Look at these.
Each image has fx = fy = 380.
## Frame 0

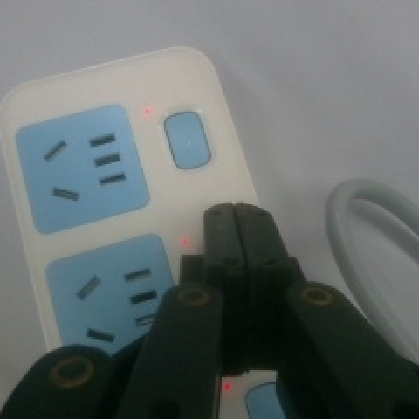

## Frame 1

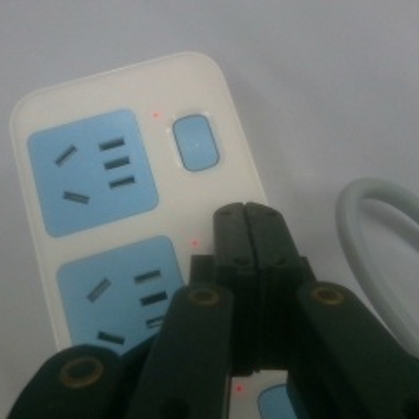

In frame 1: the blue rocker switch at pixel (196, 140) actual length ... 18 mm
